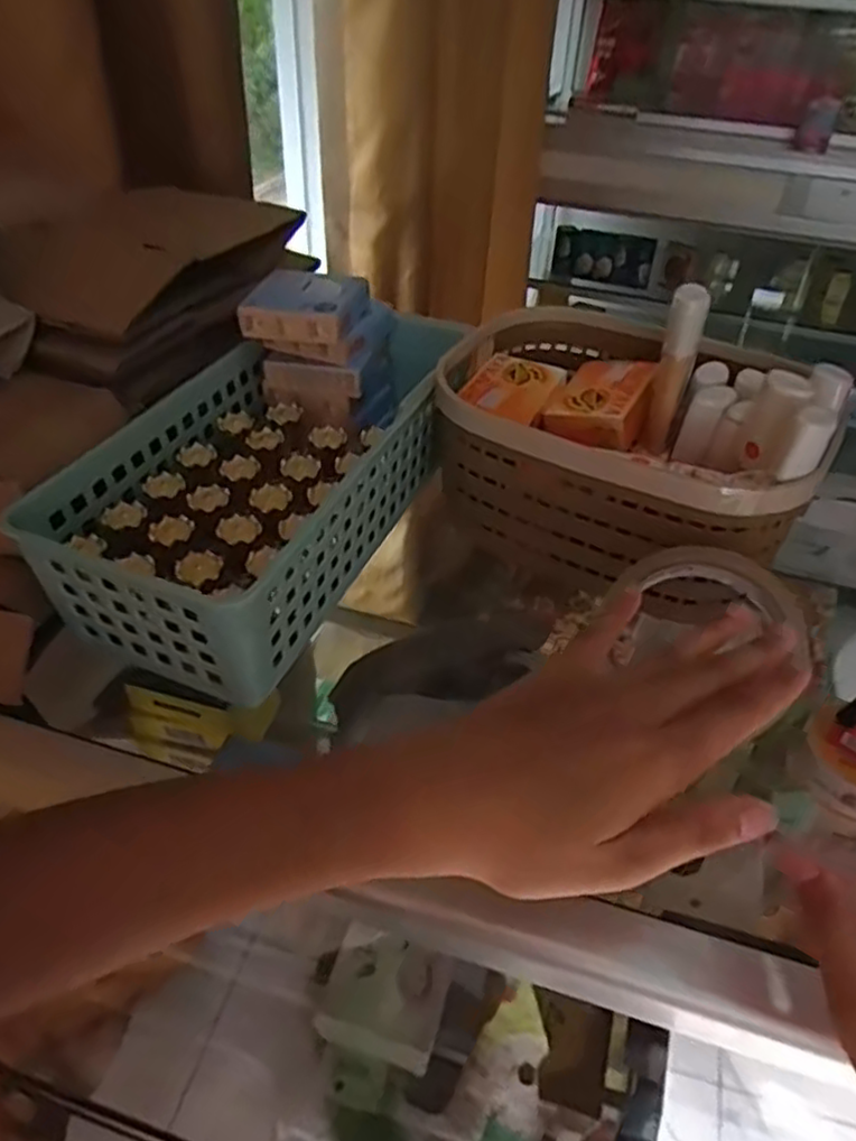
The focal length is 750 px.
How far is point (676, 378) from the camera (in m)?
0.419
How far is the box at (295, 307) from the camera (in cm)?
46.4
